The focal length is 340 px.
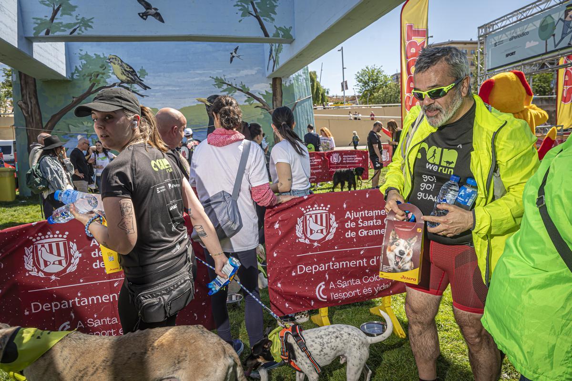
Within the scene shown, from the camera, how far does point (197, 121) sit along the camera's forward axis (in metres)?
16.4

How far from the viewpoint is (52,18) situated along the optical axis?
384 inches

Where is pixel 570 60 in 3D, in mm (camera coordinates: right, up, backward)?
(12789, 5843, -15148)

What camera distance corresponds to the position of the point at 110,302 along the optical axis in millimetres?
3246

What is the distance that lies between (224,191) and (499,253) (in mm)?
2029

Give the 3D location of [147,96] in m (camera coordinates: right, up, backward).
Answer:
(-6.43, 4.38, -15.66)

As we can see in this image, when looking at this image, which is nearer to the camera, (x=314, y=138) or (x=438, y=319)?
(x=438, y=319)

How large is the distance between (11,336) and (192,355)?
796mm

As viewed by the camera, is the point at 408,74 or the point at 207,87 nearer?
the point at 408,74

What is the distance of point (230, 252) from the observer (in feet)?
9.54

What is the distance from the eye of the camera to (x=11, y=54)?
9.86 metres

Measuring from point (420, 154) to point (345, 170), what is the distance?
8885mm

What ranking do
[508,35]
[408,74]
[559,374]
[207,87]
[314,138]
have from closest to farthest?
1. [559,374]
2. [408,74]
3. [314,138]
4. [207,87]
5. [508,35]

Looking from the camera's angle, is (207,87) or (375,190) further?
(207,87)

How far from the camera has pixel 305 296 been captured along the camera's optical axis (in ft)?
12.0

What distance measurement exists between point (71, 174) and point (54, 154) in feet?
5.23

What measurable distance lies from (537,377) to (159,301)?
1.78 metres

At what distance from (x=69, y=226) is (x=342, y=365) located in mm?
2797

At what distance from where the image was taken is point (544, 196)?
113cm

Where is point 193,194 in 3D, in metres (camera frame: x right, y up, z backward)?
(-0.64, -0.03, -2.31)

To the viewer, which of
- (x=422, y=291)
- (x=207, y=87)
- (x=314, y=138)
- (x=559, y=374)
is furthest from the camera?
(x=207, y=87)

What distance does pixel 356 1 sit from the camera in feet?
23.2

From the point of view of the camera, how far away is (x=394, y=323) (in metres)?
3.73
